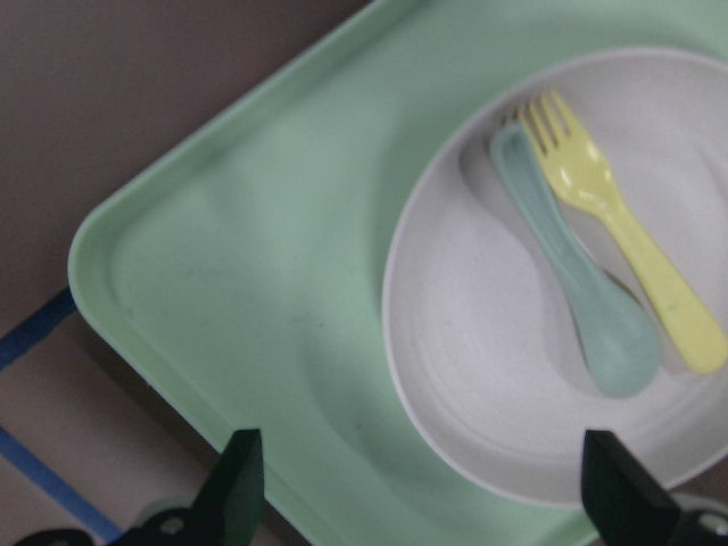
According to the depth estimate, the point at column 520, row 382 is 0.249 m from the camera.
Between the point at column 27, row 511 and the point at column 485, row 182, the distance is 0.245 m.
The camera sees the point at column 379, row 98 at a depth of 0.215 m.
